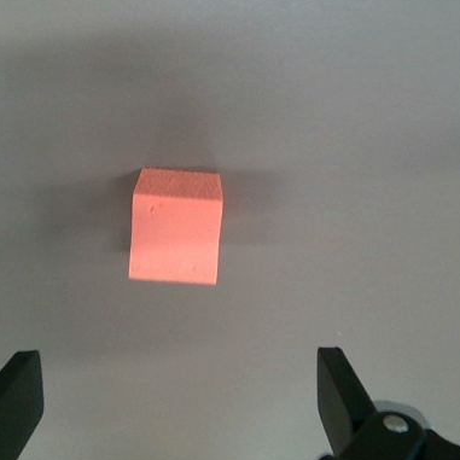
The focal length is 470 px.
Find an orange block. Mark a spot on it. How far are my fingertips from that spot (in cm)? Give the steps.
Where the fingertips would meet: at (179, 356), depth ≈ 16.4 cm
Orange block: at (176, 203), depth ≈ 31.6 cm
Ahead = object depth − fingertip depth = 31.6 − 16.4 = 15.2 cm
Right of the fingertips ≈ -1.2 cm
Down from the fingertips ≈ -4.8 cm
Distance = √(ahead² + right² + down²) = √(15.2² + (-1.2)² + (-4.8)²) = 16.0 cm
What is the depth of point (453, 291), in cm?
40.7
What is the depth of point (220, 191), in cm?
33.3
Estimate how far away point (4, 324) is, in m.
0.406
